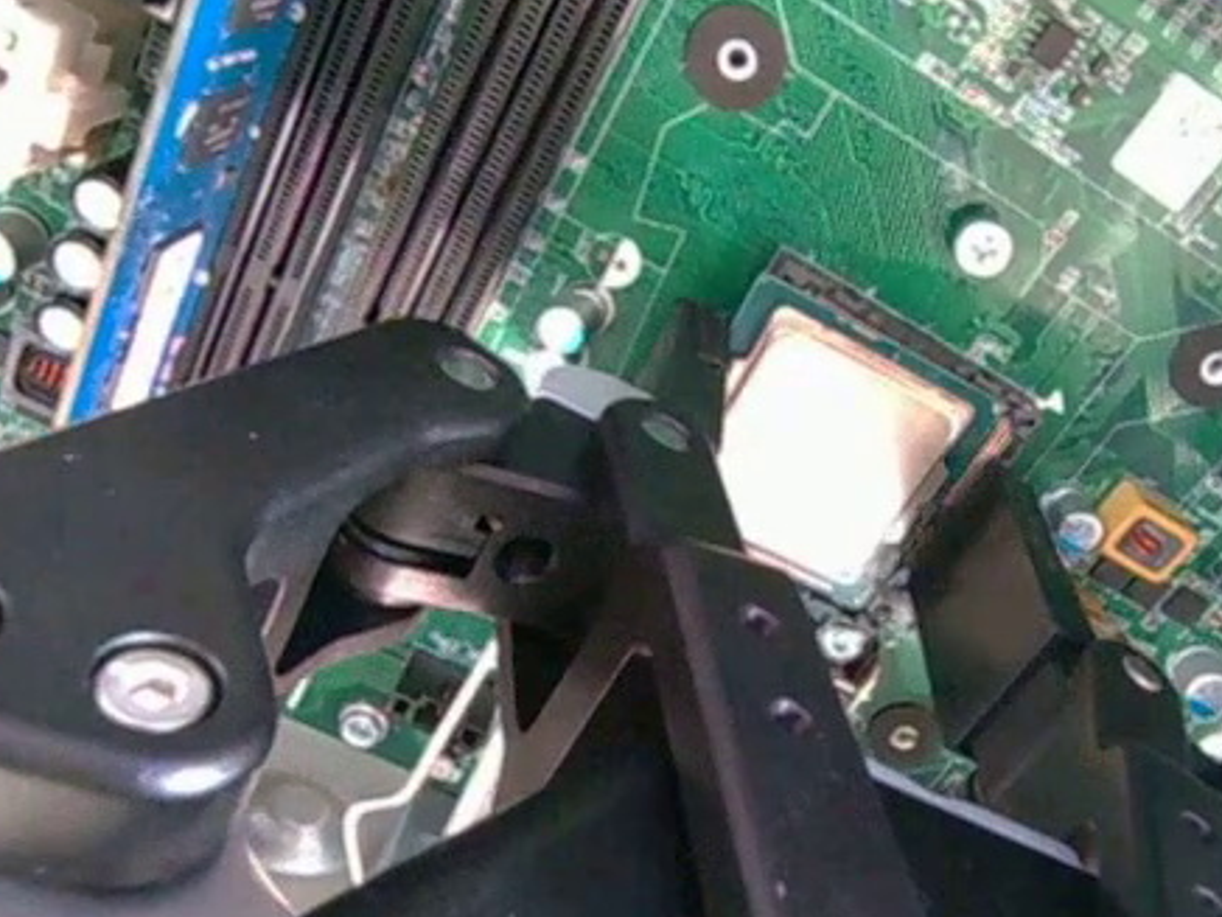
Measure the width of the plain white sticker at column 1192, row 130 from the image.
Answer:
Approximately 11 mm
